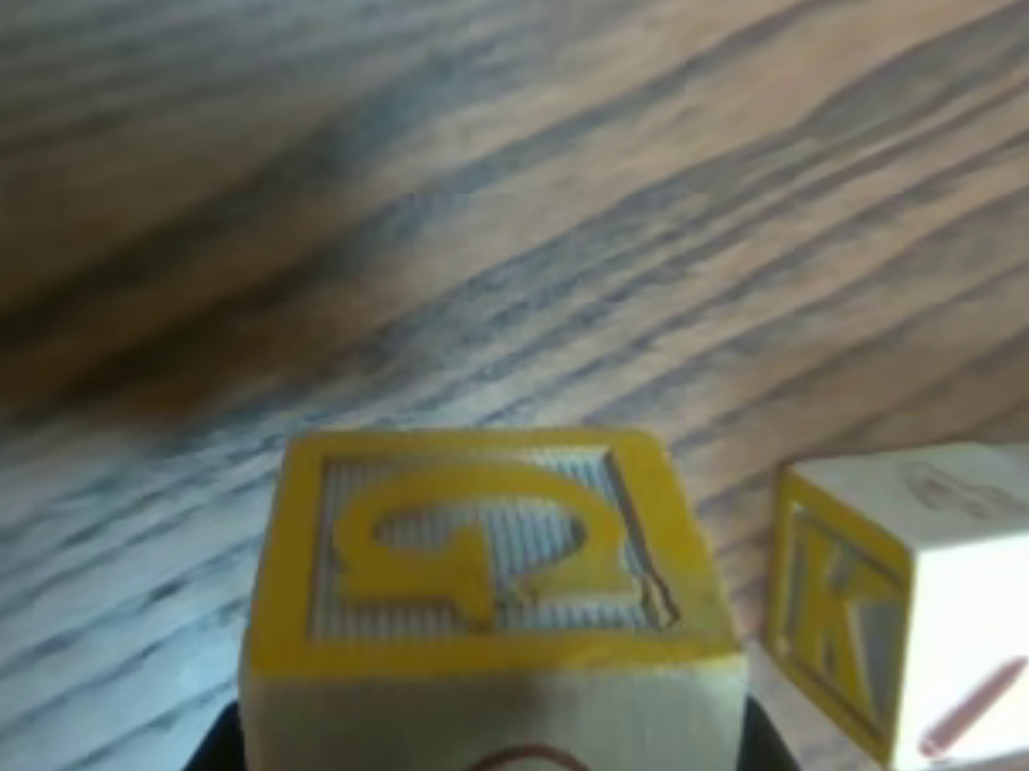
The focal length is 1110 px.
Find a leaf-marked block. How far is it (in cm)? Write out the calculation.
Pixel: (494, 670)
Opposite edges: (242, 704), (742, 704)
Size in the image = 742 − 242 = 500 px
Physical size ≈ 3.2 cm
Distance from the camera = focal length × physical size ÷ size in the image = 1110 × 3.2 ÷ 500 = 7.1 cm
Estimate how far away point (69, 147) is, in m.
0.11
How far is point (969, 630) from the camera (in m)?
0.13
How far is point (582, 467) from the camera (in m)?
0.09
